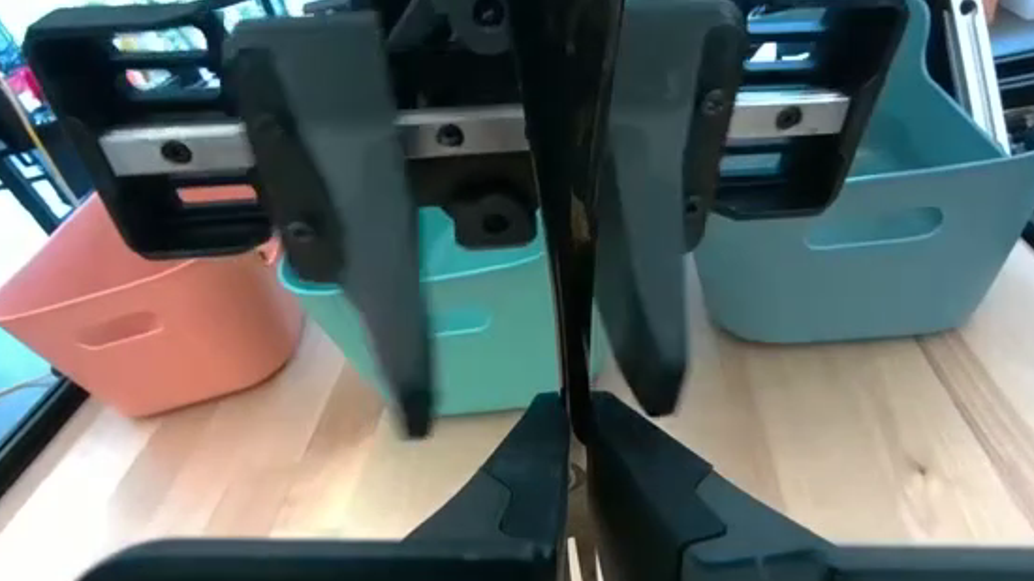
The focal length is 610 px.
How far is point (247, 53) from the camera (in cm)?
11.7
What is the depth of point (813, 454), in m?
0.312
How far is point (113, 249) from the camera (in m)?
0.563
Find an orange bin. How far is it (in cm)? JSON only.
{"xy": [173, 331], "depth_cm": 41.5}
